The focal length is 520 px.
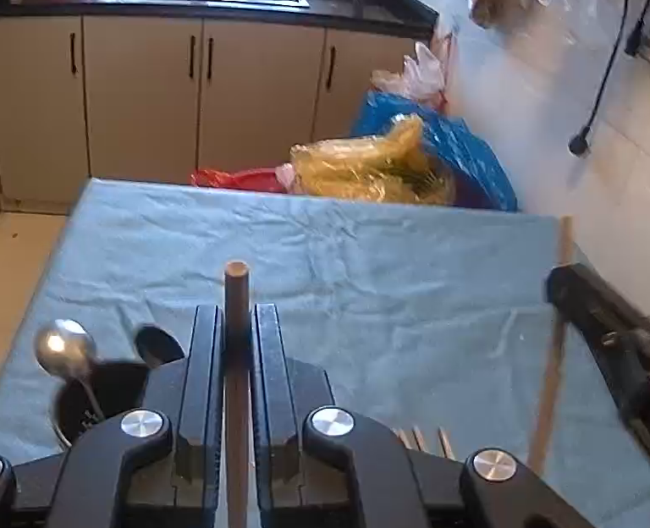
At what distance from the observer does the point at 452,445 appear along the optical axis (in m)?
0.432

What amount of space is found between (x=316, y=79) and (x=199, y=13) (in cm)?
41.3

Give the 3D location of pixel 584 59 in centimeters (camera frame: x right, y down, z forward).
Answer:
(49.3, -34.7, 81.9)

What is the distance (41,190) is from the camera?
1643 mm

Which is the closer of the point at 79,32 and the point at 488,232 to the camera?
the point at 488,232

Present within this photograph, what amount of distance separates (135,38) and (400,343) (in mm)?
1285

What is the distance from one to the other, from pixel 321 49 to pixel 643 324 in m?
1.468

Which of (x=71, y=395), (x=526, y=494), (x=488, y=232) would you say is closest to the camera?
(x=526, y=494)

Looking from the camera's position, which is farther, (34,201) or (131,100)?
(34,201)

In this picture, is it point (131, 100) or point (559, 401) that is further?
point (131, 100)

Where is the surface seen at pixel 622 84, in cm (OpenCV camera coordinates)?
(50.9, -27.0, 72.7)

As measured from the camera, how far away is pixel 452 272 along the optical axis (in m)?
0.631

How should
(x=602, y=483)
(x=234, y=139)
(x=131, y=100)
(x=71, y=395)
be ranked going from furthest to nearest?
(x=234, y=139) → (x=131, y=100) → (x=602, y=483) → (x=71, y=395)

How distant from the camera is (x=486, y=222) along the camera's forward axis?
2.426 feet

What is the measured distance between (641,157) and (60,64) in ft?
5.072

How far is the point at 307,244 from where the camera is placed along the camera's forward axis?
2.045 feet

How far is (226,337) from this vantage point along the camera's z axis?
0.375 feet

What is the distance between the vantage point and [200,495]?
0.071 meters

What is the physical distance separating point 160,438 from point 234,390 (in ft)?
0.128

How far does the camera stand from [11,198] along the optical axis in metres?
1.643

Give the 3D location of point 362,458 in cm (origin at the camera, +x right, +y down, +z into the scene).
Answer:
(0.7, 3.0, 7.7)

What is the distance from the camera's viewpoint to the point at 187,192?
0.664 m

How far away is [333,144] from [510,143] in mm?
411
